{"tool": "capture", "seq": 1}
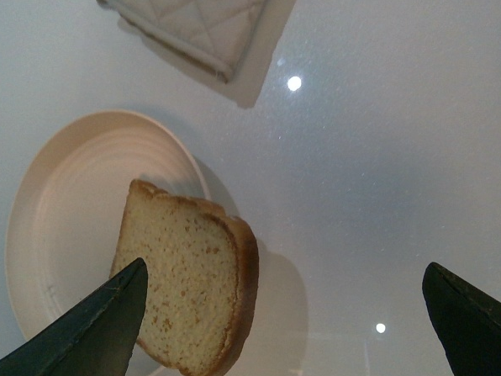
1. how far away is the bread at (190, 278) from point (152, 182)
Around 11.2 centimetres, point to point.
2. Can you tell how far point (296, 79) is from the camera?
About 26.5 centimetres from the camera.
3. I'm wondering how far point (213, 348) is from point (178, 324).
Looks like 3.3 centimetres.
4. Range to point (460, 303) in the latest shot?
I'd say 8.2 centimetres.
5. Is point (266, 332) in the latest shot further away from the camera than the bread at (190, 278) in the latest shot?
Yes
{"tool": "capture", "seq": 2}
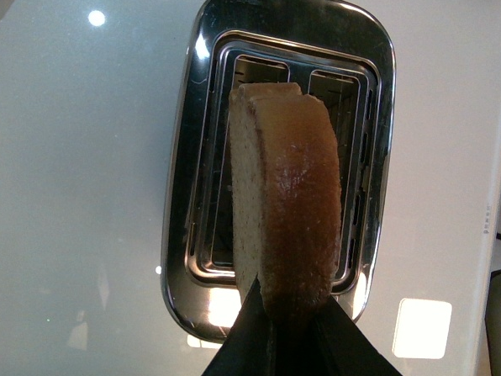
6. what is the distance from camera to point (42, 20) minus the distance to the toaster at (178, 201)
15.9 centimetres behind.
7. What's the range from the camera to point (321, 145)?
7.4 centimetres.
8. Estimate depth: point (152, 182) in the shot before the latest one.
28.7 centimetres, roughly.
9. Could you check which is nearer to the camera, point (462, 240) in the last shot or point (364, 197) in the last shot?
Should be point (364, 197) in the last shot.
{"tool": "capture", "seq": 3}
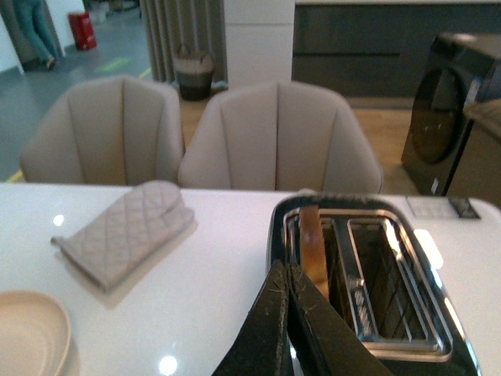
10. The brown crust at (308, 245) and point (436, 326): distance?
Approximately 11.9 centimetres.
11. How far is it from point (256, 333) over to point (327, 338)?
Looks like 1.5 centimetres.
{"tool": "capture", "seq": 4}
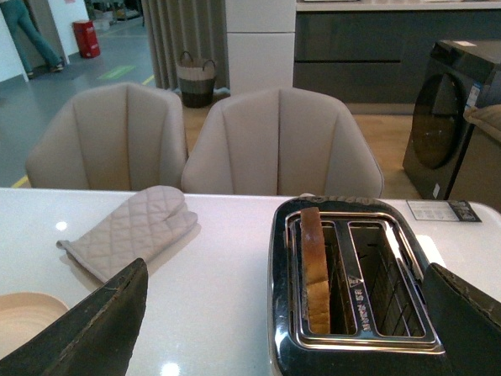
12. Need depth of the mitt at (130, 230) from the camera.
Depth: 62.3 centimetres.
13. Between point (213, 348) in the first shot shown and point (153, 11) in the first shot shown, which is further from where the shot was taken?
Point (153, 11) in the first shot shown is further away.
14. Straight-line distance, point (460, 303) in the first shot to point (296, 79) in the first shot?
The distance is about 21.6 centimetres.
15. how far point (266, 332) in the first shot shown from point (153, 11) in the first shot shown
Close to 26.9 centimetres.
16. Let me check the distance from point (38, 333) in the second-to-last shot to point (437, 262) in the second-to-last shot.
Close to 62.7 centimetres.
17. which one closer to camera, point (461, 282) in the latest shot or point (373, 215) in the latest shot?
Point (461, 282) in the latest shot is nearer the lens.
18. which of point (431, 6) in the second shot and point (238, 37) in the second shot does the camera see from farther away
Point (431, 6) in the second shot is the farther one.
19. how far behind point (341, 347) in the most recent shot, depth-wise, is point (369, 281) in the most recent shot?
Point (369, 281) in the most recent shot is farther by 14.7 centimetres.
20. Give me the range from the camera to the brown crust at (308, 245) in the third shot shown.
Close to 29.6 centimetres.
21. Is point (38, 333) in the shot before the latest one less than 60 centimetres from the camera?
Yes
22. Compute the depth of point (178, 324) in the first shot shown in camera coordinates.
Approximately 20.6 centimetres.
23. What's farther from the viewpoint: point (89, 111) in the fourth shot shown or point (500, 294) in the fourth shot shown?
It's point (89, 111) in the fourth shot shown.
